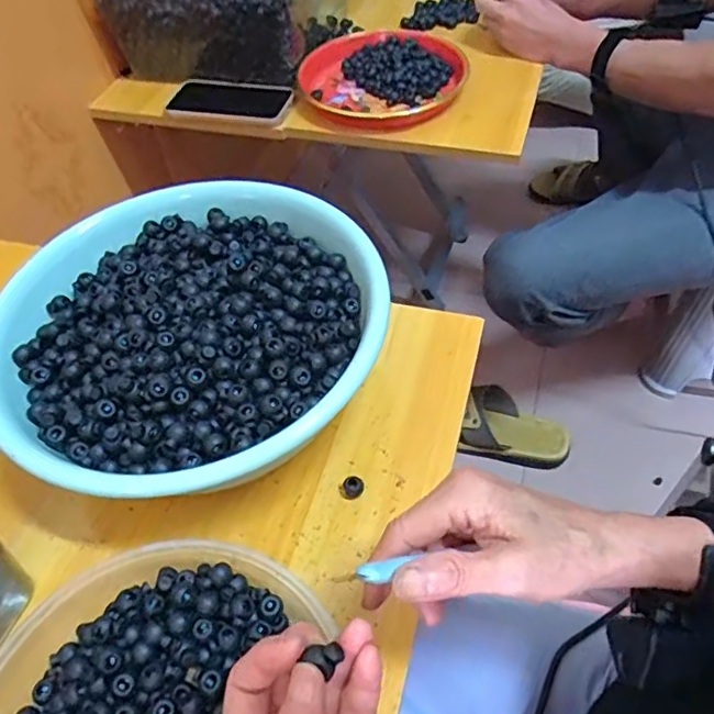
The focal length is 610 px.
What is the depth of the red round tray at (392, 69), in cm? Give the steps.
Edge pixels: (296, 81), (467, 73)
Real size ≈ 22.8 cm
Size in the image = √((467 − 296)² + (81 − 73)²) = 171 px
Depth = focal length × real size ÷ size in the image = 610 × 22.8 ÷ 171 = 81.3 cm
